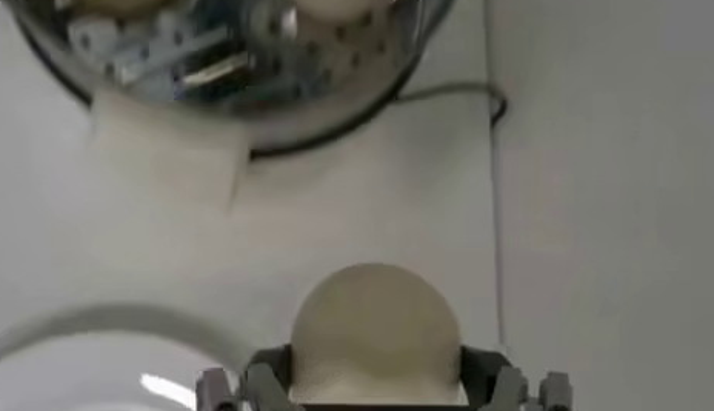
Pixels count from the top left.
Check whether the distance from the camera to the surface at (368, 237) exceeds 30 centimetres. yes
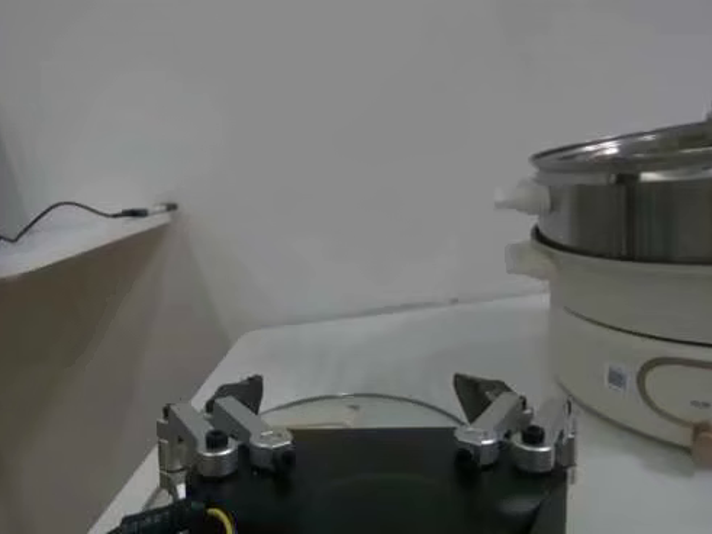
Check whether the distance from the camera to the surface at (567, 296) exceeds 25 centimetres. yes
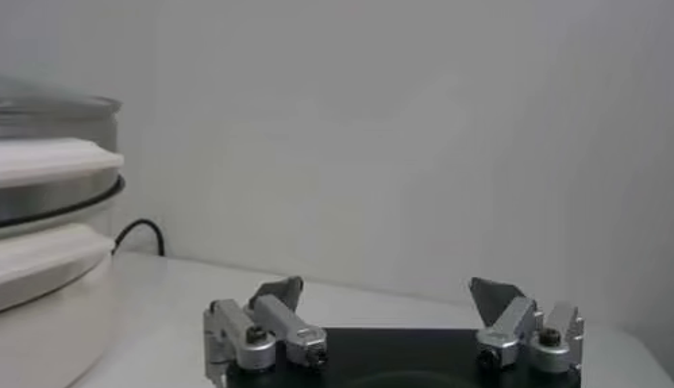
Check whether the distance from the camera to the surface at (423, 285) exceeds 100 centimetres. no
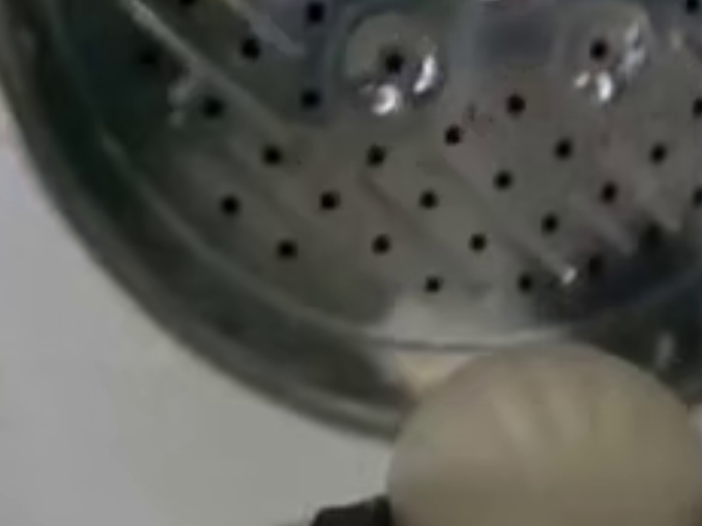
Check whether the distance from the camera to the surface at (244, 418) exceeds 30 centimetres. yes
